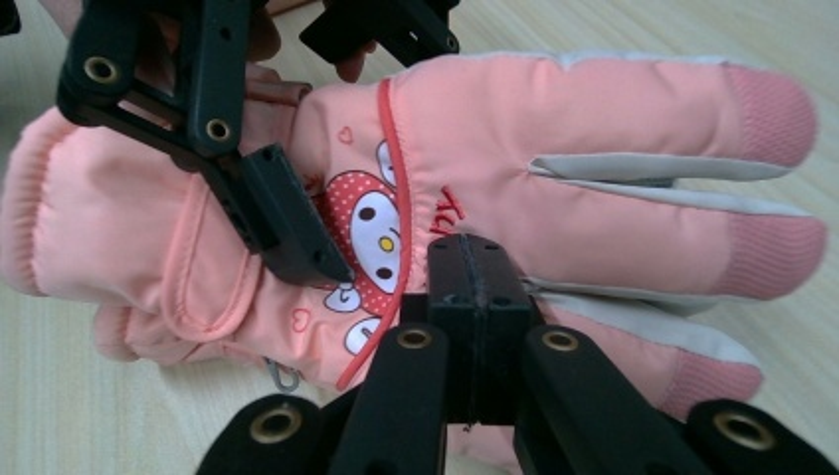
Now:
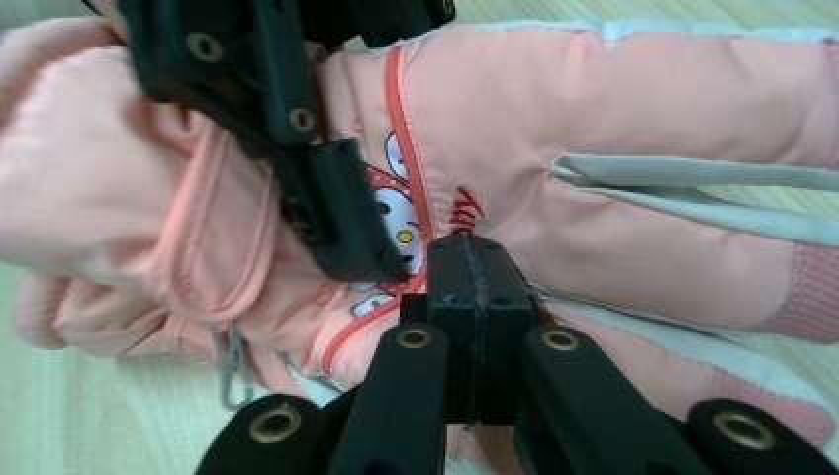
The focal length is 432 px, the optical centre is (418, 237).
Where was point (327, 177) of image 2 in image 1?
moved
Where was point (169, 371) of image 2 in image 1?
[201, 376]
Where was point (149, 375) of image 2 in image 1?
[184, 379]
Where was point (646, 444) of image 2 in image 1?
on the gripper
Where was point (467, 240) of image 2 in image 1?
moved
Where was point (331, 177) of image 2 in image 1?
moved
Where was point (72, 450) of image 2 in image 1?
[120, 443]
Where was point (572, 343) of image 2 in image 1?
on the gripper
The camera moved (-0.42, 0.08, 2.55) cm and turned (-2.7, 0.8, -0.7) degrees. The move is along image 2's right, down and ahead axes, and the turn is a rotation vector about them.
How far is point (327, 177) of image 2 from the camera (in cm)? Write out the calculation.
Match in image 1: it moved, so can't triangulate
Depth by eye ≈ 8.8 cm
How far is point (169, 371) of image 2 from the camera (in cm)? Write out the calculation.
Match in image 1: (201, 376)
Lens distortion: small
Corrected for the turn = (201, 376) rotated by (2.7, -0.8, 0.7) degrees = (195, 352)
Disparity in x = 195 - 169 = 26 px
Pixels from centre = 195 - 418 = -223 px
Depth = (focal length * move right - pixels from centre * move ahead) / disparity = (432 * (-0.42) - (-223) * 2.55) / 26 = (-181.44 - (-568.65)) / 26 = 387.21 / 26 = 14.9 cm
